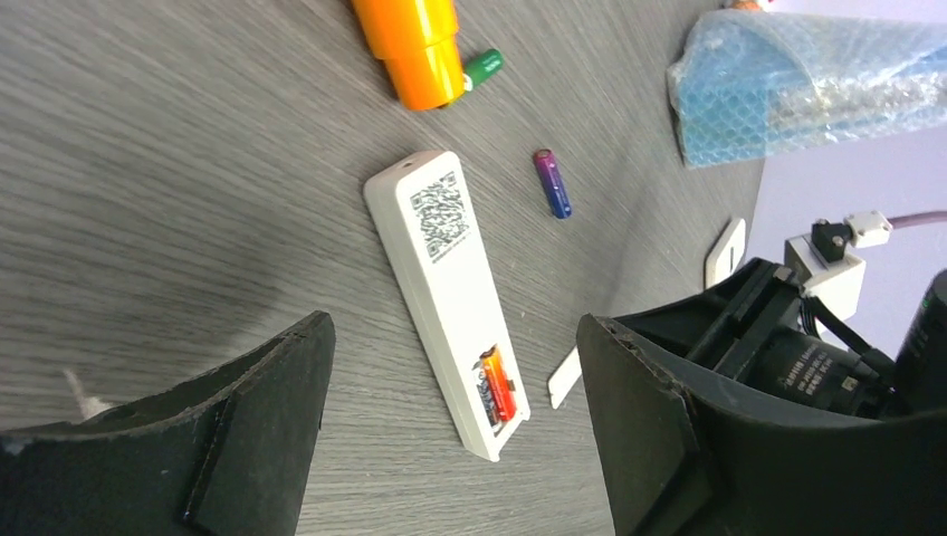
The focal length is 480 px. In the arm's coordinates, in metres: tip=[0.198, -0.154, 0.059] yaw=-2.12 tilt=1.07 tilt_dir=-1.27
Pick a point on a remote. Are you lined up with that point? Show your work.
Remote: at (434, 258)
Where the gripper would land, going straight down: (354, 303)
Offset right in the picture ≈ 0.021 m
Offset up in the picture ≈ 0.017 m
Picture right, in the arm's axes = (cos(yaw), sin(yaw)) = (cos(-2.12), sin(-2.12)) = (-0.522, -0.853)
Picture up, in the arm's axes = (-sin(yaw), cos(yaw)) = (0.853, -0.522)
Move = offset right × picture right + offset up × picture up = 0.021 × (-0.522, -0.853) + 0.017 × (0.853, -0.522) = (0.004, -0.027) m
Target = tip + move = (0.198, -0.154) + (0.004, -0.027) = (0.202, -0.181) m
Length of the move = √(0.004² + (-0.027)²) = 0.027 m
Lined up (within 0.02 m)? 0.027 ≥ 0.02, so no
